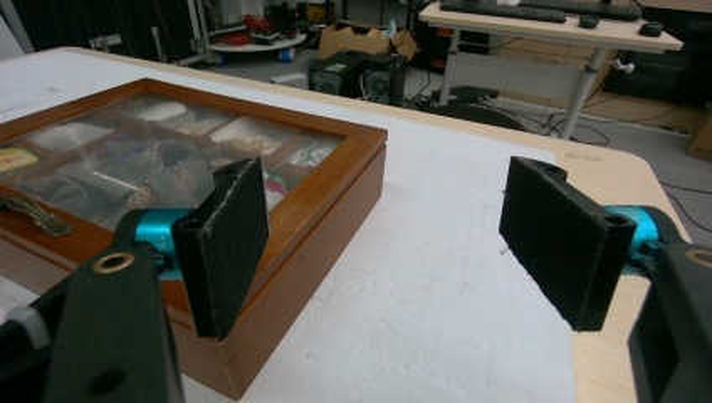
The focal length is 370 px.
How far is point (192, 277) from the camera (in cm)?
7.5
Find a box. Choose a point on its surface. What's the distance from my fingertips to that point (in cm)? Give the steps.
Where the fingertips would meet: at (384, 222), depth ≈ 11.2 cm
Box: at (345, 36), depth ≈ 244.0 cm
Forward = object depth - fingertip depth = 244.0 - 11.2 = 232.8 cm
Right of the fingertips ≈ -8.1 cm
Down from the fingertips ≈ -111.1 cm
Total distance = √(forward² + right² + down²) = √(232.8² + (-8.1)² + (-111.1)²) = 258.1 cm
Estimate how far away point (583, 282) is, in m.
0.078
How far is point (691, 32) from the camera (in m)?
1.849
